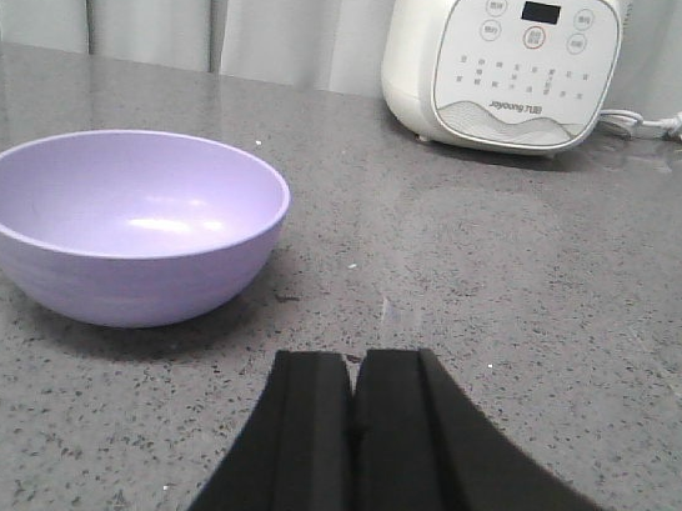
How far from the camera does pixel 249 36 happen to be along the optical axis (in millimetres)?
678

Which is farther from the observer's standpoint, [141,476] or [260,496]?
[141,476]

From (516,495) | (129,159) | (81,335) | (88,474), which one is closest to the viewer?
(516,495)

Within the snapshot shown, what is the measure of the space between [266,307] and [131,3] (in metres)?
0.51

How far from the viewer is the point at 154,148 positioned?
340 millimetres

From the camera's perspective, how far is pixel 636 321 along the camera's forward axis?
0.35 meters

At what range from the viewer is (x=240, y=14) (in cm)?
66.6

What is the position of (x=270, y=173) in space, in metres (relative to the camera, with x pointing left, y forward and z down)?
(0.036, 0.318, -0.043)

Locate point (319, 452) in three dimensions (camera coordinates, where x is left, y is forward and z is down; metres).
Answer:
(0.003, 0.084, 0.026)

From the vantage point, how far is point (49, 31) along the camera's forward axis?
2.220 feet

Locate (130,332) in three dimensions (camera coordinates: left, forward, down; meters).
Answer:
(0.094, 0.282, 0.035)

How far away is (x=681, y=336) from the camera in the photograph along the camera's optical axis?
0.34 metres

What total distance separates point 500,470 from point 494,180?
46.5 cm

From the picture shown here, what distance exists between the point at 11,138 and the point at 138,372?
28.4 cm

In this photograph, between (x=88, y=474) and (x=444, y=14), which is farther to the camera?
(x=444, y=14)

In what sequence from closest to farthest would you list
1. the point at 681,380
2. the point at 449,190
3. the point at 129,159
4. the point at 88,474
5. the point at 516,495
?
the point at 516,495 → the point at 88,474 → the point at 681,380 → the point at 129,159 → the point at 449,190

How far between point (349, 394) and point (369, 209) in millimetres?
340

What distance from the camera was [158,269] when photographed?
0.23 m

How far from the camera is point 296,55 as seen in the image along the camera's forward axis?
2.275 feet

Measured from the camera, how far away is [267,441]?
0.283 ft

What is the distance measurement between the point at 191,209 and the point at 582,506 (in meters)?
0.30

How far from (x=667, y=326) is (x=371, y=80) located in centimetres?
44.9

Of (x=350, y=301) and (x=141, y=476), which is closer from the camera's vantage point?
(x=141, y=476)
